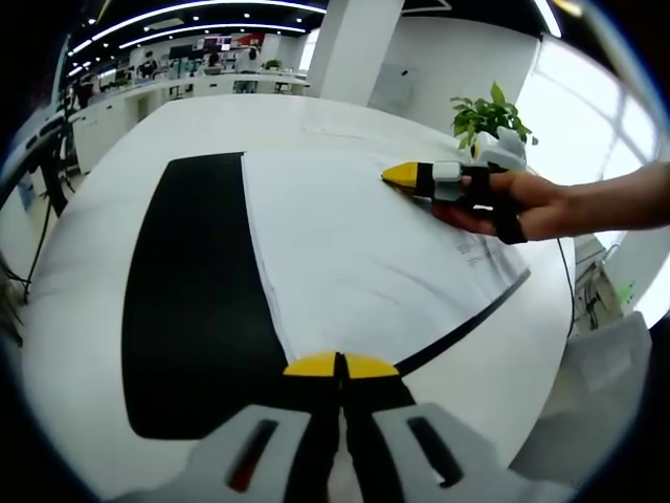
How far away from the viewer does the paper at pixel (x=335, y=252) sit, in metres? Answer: approximately 0.178 m
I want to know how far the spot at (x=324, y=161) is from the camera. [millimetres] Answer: approximately 296 mm
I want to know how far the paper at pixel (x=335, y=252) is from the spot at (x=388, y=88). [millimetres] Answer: approximately 3657 mm
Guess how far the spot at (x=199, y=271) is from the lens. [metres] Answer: approximately 0.136 m
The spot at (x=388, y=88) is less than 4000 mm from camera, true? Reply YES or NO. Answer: YES
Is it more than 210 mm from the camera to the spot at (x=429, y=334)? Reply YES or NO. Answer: NO
